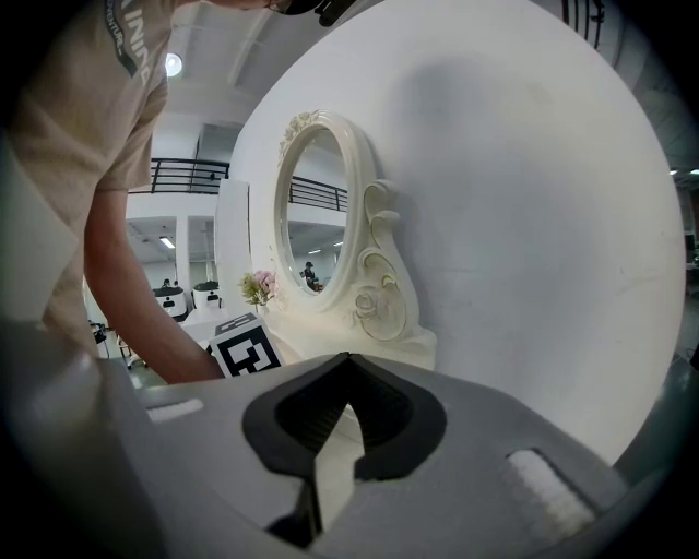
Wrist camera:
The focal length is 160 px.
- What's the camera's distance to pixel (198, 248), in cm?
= 331.7
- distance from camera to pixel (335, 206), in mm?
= 435
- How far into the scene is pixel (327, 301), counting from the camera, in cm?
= 41.4
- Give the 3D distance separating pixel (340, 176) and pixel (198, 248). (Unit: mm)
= 4849
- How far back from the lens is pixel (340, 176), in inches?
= 15.7
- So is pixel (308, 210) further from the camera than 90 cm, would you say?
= no
